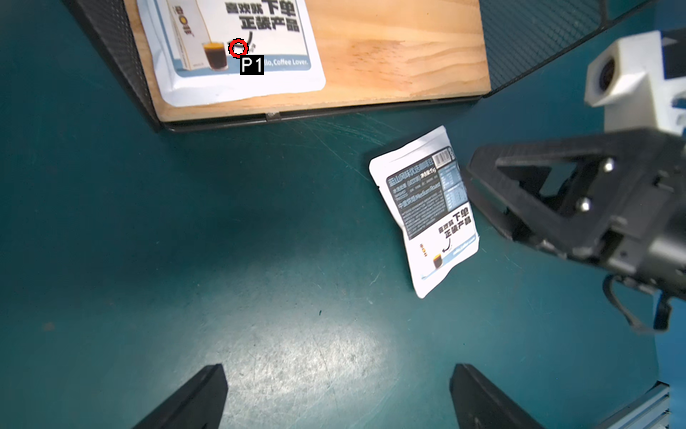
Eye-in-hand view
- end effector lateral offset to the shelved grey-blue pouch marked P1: Left: 61 millimetres.
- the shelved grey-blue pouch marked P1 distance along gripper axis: 109 millimetres.
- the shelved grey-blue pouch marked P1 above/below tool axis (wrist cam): Up: 111 millimetres.
